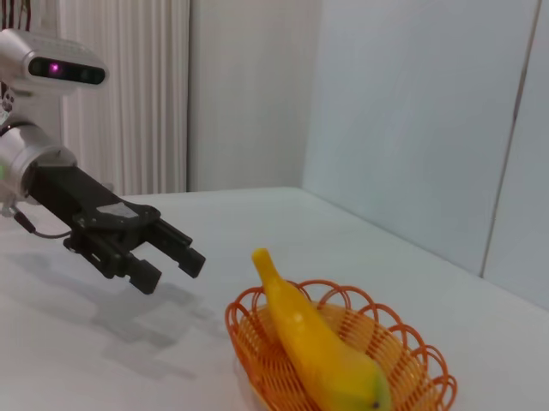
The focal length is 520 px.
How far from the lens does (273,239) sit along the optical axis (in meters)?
0.664

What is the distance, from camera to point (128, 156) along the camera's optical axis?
6.829 ft

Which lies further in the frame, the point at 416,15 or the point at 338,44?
the point at 338,44

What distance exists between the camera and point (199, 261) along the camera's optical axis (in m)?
0.420

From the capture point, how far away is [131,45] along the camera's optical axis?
1.888 m

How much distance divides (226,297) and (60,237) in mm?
245

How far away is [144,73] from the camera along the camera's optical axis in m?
1.973

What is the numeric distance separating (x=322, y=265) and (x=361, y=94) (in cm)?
30.9

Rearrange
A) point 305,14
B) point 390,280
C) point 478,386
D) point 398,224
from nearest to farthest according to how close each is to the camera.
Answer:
point 478,386, point 390,280, point 398,224, point 305,14

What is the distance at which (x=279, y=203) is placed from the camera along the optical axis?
2.748 ft

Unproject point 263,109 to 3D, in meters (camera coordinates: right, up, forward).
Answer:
(-0.048, 0.286, 1.516)

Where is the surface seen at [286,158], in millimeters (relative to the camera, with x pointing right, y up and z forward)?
(18, 131, 1414)

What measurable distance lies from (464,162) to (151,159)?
171.5 centimetres

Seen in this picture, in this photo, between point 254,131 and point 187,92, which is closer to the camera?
point 254,131

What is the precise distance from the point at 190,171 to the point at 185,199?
1421 mm

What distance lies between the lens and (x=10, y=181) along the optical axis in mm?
437

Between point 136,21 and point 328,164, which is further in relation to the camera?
point 136,21

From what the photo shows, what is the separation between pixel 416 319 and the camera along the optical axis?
1.581ft

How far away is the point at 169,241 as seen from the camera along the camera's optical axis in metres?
0.433

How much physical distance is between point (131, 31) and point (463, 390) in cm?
178.6

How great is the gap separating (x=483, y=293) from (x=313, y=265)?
0.598ft

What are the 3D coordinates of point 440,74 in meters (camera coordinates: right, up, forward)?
(0.196, 0.162, 0.639)

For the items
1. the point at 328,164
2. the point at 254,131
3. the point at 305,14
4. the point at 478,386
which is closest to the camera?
the point at 478,386
